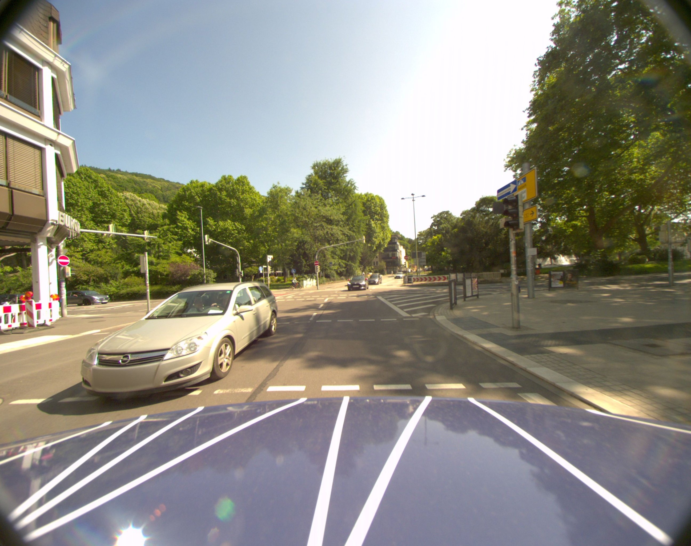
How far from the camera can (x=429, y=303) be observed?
12.4 meters

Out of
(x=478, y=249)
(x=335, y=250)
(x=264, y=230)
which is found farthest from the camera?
(x=264, y=230)

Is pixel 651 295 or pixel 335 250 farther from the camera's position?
pixel 335 250

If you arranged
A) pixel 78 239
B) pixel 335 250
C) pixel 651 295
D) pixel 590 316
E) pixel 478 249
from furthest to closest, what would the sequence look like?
pixel 335 250
pixel 478 249
pixel 78 239
pixel 651 295
pixel 590 316

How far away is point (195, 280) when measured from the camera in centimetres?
2877

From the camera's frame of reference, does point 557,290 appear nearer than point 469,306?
No

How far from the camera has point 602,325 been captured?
615 cm

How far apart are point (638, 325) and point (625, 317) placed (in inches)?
45.7

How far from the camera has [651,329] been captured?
5578mm

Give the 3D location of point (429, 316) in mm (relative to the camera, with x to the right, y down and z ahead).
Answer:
(3124, 1528, 9213)

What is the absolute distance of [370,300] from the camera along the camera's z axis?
48.9 ft

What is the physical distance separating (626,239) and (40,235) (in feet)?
217

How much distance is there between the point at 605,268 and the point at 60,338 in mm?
38120

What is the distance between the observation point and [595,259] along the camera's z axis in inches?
949

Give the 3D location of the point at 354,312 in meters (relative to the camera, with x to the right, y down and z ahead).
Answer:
(0.34, 1.52, 10.10)

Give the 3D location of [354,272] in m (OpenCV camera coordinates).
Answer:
(1.68, -0.69, 56.84)

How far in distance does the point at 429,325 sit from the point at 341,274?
43.7 meters

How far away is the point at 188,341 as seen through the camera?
3.52m

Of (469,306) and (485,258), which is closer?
(469,306)

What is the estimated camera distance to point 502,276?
31968 mm

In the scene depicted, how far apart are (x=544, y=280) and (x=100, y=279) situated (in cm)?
5077

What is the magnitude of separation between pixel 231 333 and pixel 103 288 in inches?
1462

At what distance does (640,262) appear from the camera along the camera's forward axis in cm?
3348
